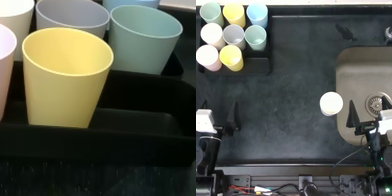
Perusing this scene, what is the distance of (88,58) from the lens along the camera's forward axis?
298mm

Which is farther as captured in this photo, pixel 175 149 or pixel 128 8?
pixel 128 8

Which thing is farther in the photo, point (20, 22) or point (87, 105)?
point (20, 22)

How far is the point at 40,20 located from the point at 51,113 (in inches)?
3.94

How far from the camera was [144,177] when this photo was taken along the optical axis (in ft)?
0.97

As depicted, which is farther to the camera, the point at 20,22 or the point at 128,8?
the point at 128,8

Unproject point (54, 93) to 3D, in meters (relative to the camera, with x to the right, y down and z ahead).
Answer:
(-0.033, -0.004, 0.254)

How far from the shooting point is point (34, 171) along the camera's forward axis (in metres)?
0.28

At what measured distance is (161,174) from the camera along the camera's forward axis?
0.30 meters

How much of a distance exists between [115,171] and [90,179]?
25 millimetres

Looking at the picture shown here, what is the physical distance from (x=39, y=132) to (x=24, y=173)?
0.128ft

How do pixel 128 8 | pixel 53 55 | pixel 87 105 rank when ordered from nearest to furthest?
pixel 87 105
pixel 53 55
pixel 128 8

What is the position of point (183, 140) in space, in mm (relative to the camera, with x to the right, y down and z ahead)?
(68, 34, 281)

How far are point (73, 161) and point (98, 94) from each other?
61 millimetres

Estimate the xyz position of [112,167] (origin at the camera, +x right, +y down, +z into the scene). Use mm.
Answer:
(12, 59, 298)

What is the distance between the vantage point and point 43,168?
0.28m

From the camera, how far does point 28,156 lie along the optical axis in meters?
0.28

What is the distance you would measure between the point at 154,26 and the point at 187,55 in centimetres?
14.0

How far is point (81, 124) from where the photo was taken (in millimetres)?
287

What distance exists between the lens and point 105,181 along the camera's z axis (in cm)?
28.4

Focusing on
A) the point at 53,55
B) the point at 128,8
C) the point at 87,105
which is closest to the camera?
the point at 87,105

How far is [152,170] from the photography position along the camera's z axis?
303 millimetres

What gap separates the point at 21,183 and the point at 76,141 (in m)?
0.05
